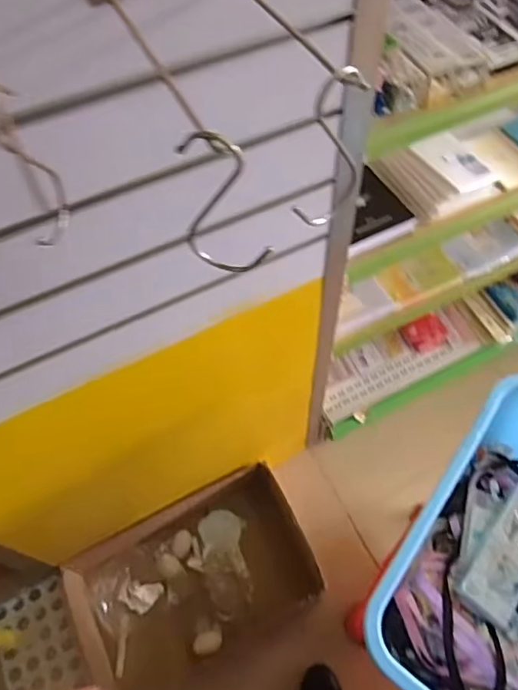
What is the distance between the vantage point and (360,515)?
1420 mm

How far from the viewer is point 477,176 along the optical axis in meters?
0.911

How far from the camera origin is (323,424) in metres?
1.462

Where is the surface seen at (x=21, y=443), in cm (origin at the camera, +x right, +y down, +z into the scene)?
(-43.5, 17.7, 108.5)

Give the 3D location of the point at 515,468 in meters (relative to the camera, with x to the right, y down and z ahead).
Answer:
(0.455, 0.218, 0.996)

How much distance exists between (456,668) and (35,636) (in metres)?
0.872

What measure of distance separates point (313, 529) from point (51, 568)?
2.046 feet

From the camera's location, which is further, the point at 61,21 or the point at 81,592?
the point at 81,592

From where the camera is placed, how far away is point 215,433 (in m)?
1.324

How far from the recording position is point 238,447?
136.9 cm

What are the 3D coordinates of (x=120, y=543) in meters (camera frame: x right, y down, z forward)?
(-0.319, 0.457, 1.377)

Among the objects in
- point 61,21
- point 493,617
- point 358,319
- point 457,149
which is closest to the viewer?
point 61,21

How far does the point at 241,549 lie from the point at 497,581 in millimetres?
691

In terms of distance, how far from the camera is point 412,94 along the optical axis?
0.656m

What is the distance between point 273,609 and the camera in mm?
1344

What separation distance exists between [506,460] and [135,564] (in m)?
0.892

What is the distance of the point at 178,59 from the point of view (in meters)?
0.429

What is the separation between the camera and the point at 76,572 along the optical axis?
4.341 feet

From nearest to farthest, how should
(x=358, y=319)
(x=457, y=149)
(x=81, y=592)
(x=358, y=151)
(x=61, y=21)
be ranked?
1. (x=61, y=21)
2. (x=358, y=151)
3. (x=457, y=149)
4. (x=358, y=319)
5. (x=81, y=592)

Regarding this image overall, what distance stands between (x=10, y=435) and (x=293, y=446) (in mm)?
659

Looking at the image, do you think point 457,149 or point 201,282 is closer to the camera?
point 201,282

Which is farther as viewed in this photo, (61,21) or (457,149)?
(457,149)

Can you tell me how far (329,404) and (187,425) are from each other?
0.367 meters
